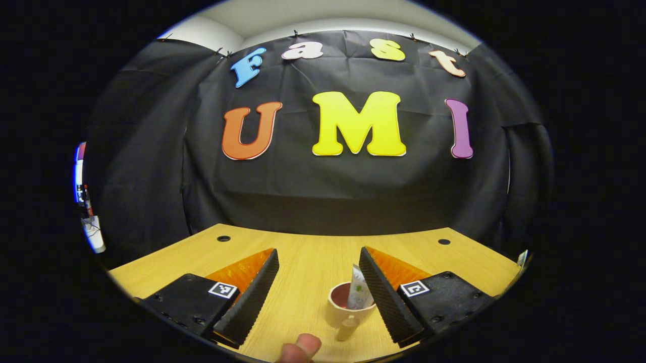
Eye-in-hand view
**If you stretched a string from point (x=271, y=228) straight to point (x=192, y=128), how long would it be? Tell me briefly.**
Straight line: 67.0cm.

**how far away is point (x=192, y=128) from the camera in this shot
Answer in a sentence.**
The camera is 54.7cm from point (x=192, y=128).

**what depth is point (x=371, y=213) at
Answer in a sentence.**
Point (x=371, y=213) sits about 59.5cm away.

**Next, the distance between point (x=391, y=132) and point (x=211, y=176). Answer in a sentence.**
It's about 79.0cm.

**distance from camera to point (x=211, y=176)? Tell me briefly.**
60.2cm, roughly.

